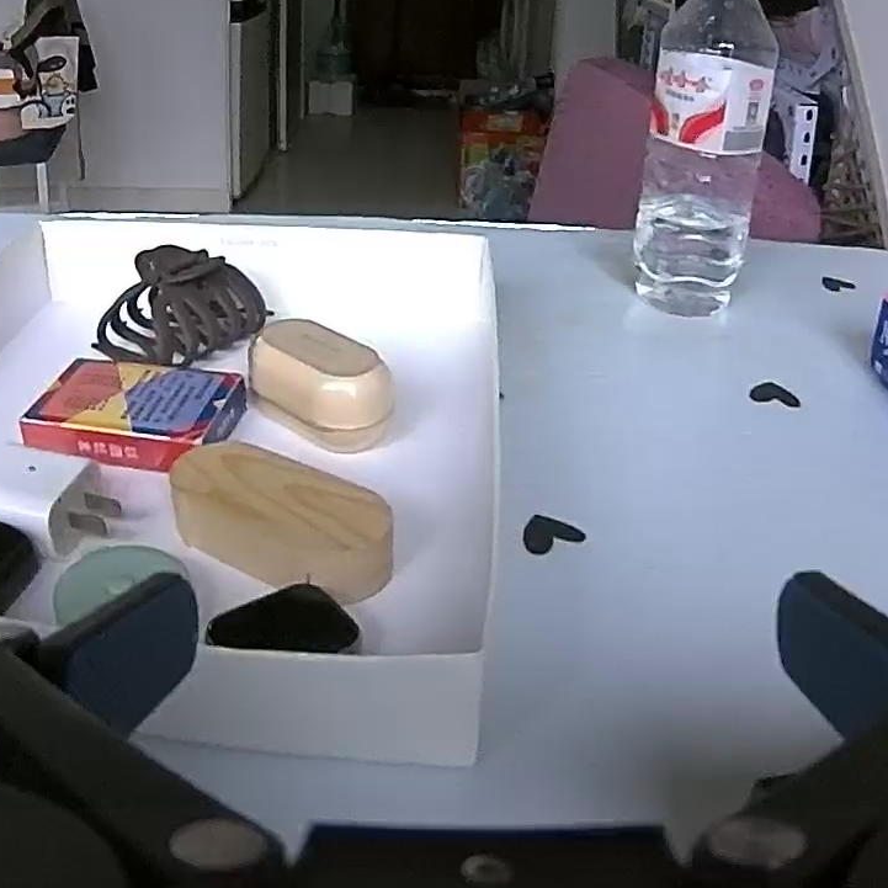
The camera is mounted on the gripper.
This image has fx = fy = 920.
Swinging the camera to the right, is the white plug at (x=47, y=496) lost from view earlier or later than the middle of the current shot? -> earlier
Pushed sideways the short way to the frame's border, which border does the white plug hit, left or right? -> left
